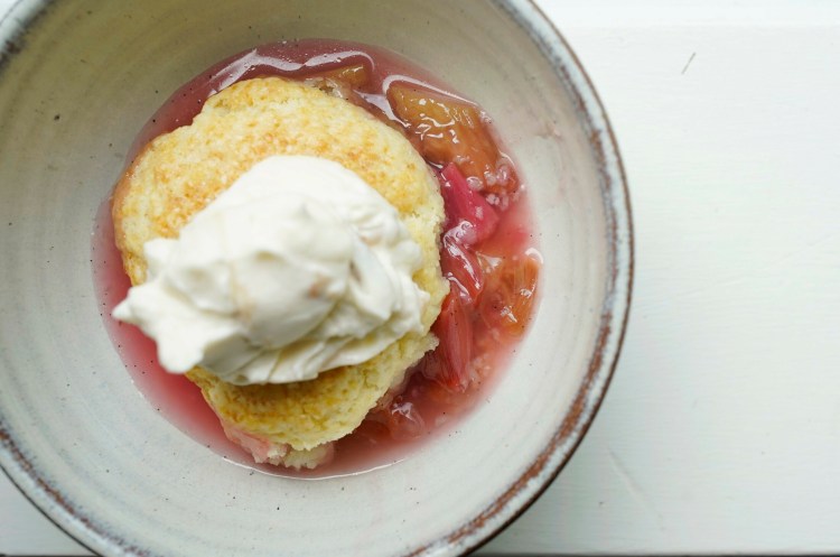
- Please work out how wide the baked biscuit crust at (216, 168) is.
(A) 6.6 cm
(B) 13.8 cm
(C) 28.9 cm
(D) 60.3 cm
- (A)
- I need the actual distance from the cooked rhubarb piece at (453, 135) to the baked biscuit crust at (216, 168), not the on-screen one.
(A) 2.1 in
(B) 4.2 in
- (A)
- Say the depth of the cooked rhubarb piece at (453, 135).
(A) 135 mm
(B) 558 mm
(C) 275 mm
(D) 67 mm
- (C)
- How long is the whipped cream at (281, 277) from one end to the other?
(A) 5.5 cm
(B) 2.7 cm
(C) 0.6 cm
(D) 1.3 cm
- (A)
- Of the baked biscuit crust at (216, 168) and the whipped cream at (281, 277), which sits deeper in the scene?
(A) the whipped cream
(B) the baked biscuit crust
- (B)
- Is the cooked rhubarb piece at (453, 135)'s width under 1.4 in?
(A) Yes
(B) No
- (A)
